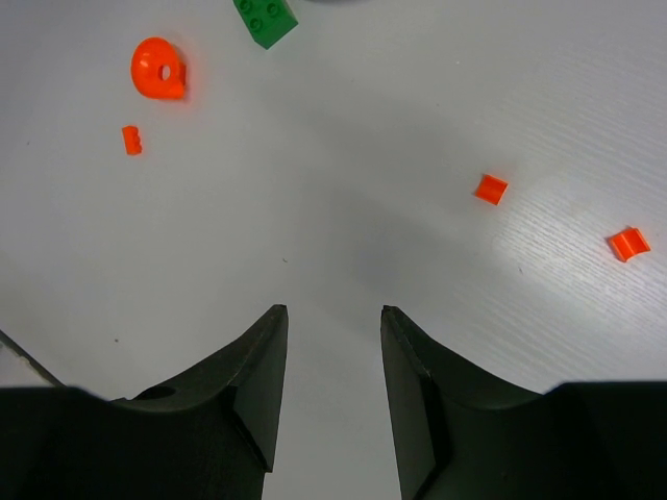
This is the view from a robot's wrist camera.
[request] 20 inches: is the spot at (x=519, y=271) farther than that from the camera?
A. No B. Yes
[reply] A
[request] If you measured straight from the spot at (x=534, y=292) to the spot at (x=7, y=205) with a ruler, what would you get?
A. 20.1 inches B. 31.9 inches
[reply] A
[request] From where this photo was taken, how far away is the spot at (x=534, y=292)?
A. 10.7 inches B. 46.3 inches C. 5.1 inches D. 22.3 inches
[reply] A
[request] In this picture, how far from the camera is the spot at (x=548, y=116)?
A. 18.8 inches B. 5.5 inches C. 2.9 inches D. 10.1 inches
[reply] D
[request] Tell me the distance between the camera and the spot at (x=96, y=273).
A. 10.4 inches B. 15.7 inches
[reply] B
